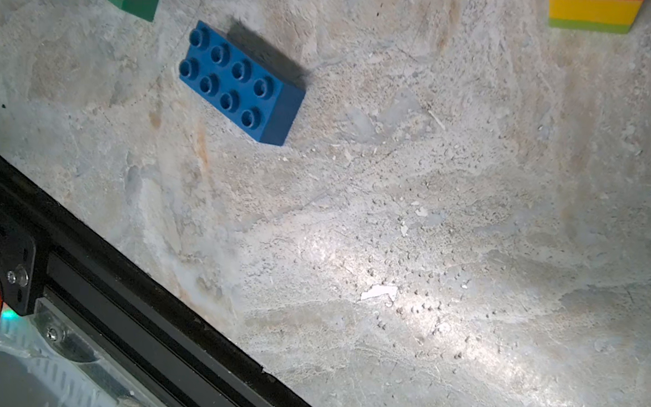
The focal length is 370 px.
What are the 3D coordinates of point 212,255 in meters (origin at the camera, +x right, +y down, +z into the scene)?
(-0.067, 0.032, 0.251)

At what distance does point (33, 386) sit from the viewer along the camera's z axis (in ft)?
1.18

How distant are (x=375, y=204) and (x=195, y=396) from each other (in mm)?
179

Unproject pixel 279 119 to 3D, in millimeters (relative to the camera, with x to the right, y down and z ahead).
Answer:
(-21, -40, 212)

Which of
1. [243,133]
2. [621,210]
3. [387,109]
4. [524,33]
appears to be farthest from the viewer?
[243,133]

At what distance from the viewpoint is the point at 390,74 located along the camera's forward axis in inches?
7.41

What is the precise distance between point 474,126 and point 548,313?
0.291 feet

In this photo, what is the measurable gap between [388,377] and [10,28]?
13.84 inches

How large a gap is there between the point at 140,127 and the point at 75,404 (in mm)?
217

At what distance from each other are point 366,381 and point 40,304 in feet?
0.93

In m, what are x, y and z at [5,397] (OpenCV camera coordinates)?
(-0.278, 0.165, 0.385)

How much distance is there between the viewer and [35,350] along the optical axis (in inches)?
13.66

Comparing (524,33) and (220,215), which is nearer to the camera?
(524,33)

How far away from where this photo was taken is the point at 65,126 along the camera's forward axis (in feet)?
1.03

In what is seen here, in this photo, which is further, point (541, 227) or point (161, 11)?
point (161, 11)

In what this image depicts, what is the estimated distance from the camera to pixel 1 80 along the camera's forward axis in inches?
13.72

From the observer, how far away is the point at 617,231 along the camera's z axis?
13.7 centimetres

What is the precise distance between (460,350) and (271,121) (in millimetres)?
147

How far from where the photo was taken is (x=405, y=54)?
0.18 m

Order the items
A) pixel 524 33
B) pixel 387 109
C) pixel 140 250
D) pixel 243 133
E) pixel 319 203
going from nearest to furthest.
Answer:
1. pixel 524 33
2. pixel 387 109
3. pixel 319 203
4. pixel 243 133
5. pixel 140 250

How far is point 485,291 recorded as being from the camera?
168 mm

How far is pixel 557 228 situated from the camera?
0.15 metres

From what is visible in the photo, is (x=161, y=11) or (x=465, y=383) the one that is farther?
(x=161, y=11)
